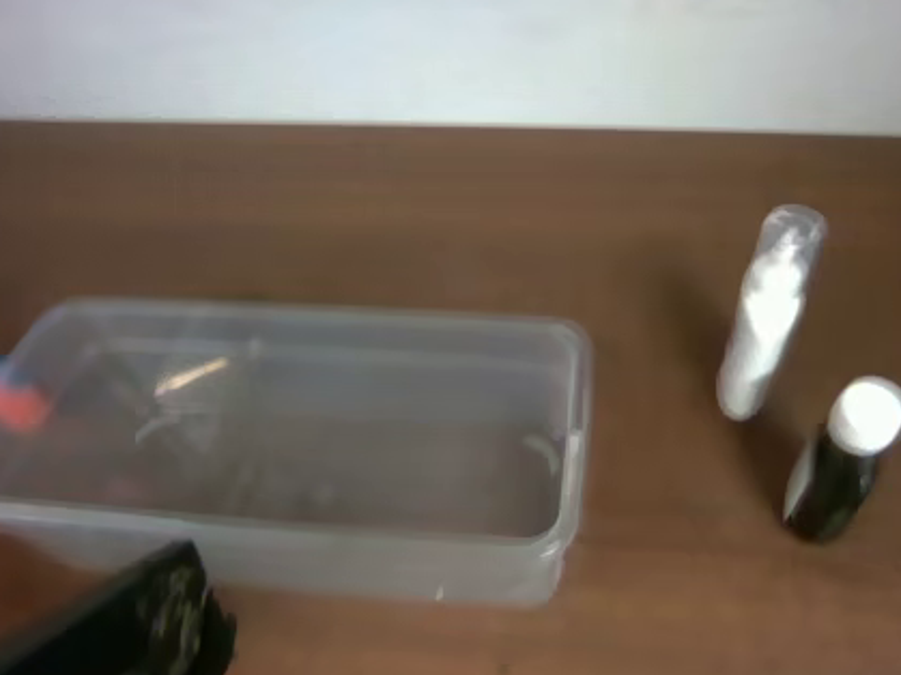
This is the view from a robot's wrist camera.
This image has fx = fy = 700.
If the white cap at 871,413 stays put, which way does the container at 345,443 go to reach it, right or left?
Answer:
Right.
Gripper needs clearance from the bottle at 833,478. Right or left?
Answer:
Left.
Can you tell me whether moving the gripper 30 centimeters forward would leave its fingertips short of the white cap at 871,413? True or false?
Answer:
False.
